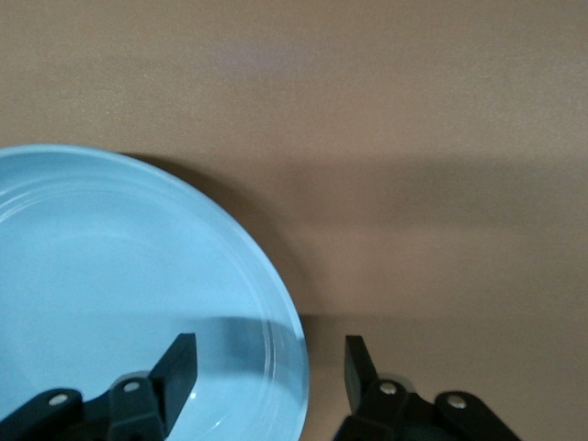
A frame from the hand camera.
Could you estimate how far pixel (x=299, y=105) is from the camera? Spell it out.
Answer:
Fifteen centimetres
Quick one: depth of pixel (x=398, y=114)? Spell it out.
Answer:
Fifteen centimetres
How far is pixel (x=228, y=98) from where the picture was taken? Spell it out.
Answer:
Fifteen centimetres
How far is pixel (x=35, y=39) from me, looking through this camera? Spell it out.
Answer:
Fifteen centimetres
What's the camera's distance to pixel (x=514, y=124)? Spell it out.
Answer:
Fifteen centimetres
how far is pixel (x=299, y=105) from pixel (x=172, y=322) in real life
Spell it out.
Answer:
Eleven centimetres
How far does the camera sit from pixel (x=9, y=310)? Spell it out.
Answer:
Seventeen centimetres
